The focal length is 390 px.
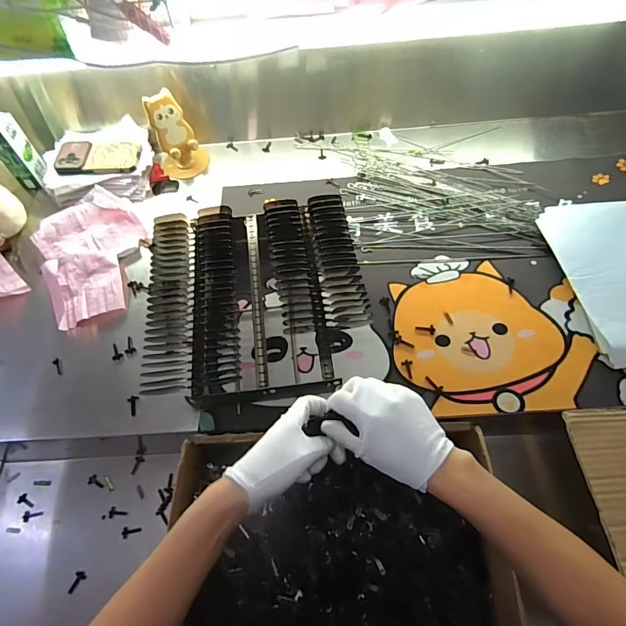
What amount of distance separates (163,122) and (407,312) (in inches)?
22.47

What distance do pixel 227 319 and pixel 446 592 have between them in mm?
464

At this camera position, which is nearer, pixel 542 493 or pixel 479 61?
pixel 542 493

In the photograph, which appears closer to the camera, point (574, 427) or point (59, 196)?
point (574, 427)

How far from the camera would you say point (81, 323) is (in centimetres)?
63.9

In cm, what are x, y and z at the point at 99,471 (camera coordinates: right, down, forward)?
(-35.9, 26.8, 65.5)

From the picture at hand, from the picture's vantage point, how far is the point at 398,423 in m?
0.37

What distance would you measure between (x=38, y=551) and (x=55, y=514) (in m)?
0.05

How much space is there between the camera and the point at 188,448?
1.772 feet

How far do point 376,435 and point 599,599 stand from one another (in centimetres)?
21.1

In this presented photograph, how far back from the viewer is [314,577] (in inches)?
19.27

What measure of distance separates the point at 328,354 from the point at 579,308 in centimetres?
39.1

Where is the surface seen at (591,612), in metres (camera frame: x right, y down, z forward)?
(0.224, 0.241, 0.314)

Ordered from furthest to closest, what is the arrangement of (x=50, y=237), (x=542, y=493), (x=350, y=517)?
1. (x=542, y=493)
2. (x=50, y=237)
3. (x=350, y=517)

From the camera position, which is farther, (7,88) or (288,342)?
(7,88)

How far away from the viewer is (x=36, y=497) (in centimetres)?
64.2

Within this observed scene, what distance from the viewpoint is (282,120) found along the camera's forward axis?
1.04 m

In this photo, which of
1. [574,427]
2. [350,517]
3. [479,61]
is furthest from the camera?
[479,61]

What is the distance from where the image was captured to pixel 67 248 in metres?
0.69

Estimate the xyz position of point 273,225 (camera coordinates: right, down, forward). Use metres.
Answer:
(-0.058, -0.129, 0.578)

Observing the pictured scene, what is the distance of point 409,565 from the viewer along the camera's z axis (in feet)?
1.61

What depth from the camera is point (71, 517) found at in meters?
0.62

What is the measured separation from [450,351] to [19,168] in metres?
0.87
